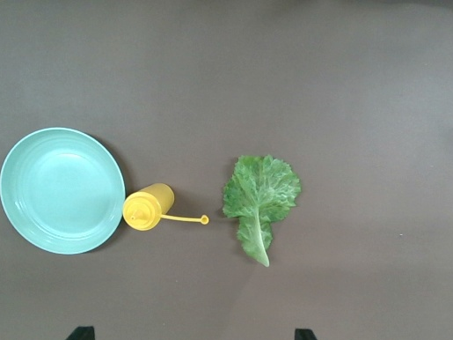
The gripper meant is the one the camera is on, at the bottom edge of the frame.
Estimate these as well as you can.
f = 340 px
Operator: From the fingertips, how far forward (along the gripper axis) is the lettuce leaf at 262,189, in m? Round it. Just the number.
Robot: 0.38
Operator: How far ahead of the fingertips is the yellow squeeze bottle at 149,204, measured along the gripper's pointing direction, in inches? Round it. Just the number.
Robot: 10
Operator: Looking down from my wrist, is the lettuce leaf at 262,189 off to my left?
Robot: no
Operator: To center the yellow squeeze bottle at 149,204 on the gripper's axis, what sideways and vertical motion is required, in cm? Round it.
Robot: 7 to the left and 4 up
